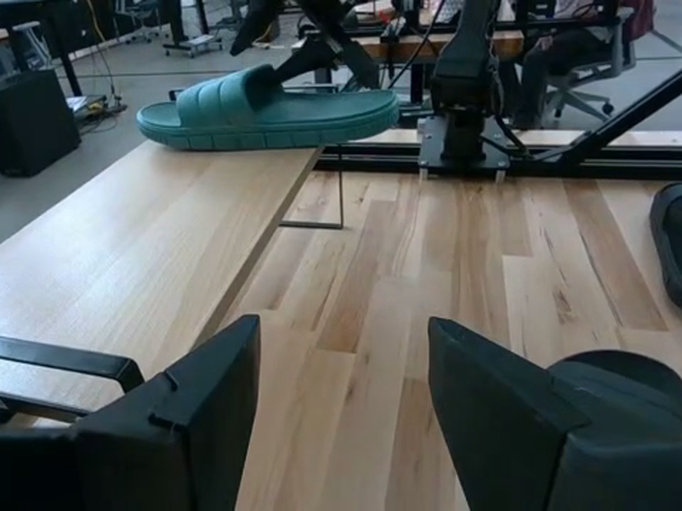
Operator: Where along the depth axis is the point at column 516, row 337, counting from the camera? Roughly is fine. Answer in a sentence.
Robot: The distance between the lens and the point at column 516, row 337 is 432 millimeters.
Operator: From the point at column 516, row 337, how far is the point at column 274, row 111? Roughly is fine. Answer in a sentence.
Robot: Taking depth into account, the point at column 516, row 337 and the point at column 274, row 111 are 315 millimeters apart.
Operator: how far is the point at column 310, row 322 from the point at column 553, row 250 in real life
Roughly is fine. Answer in a sentence.
Robot: The distance separating the point at column 553, row 250 and the point at column 310, row 322 is roughly 292 millimeters.
Operator: Need depth of the point at column 178, row 166 from the camera. Roughly is fine. Answer in a sentence.
Robot: The point at column 178, row 166 lies at roughly 439 millimeters from the camera.
Operator: I'd like the distance from the camera to the point at column 380, row 104. Roughly is fine. Answer in a sentence.
Robot: The estimated depth of the point at column 380, row 104 from the camera is 433 millimeters.
